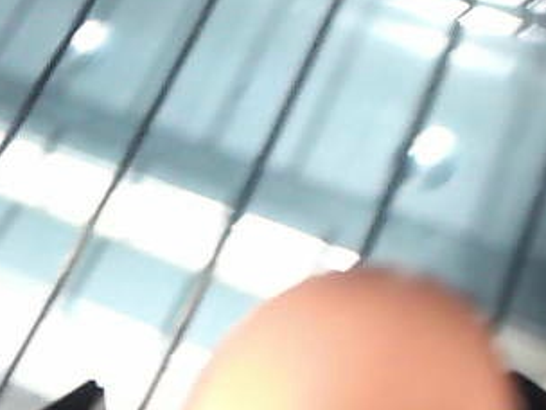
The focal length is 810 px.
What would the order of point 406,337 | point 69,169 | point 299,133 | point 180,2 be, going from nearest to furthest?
point 406,337
point 69,169
point 299,133
point 180,2

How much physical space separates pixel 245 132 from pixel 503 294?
0.08m

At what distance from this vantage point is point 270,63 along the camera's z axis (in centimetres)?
22.8

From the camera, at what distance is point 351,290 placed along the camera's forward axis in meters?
0.10

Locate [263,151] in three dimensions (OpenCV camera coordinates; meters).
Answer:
(-0.003, -0.014, 0.210)

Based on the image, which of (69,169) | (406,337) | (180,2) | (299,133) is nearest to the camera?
(406,337)

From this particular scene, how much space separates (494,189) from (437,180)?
1.5 centimetres

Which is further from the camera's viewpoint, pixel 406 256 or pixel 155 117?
pixel 155 117

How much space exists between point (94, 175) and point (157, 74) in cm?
5.1

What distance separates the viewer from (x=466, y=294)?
7.64 inches

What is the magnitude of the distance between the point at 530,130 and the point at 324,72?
0.190 feet

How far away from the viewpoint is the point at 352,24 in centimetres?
22.9

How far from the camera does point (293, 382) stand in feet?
0.31

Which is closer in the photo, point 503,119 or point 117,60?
point 503,119

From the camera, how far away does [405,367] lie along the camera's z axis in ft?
0.31

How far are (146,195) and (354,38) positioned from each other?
8.2cm

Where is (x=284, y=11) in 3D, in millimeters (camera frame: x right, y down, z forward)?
(3, -56, 234)

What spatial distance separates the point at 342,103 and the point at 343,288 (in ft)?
0.40

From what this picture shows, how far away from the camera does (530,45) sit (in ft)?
0.72

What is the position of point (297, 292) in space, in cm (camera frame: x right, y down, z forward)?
(0.3, 1.1, 10.6)

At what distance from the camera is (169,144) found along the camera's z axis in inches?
8.74

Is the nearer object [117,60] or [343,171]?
[343,171]

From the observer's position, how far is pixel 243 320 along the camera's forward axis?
0.349ft
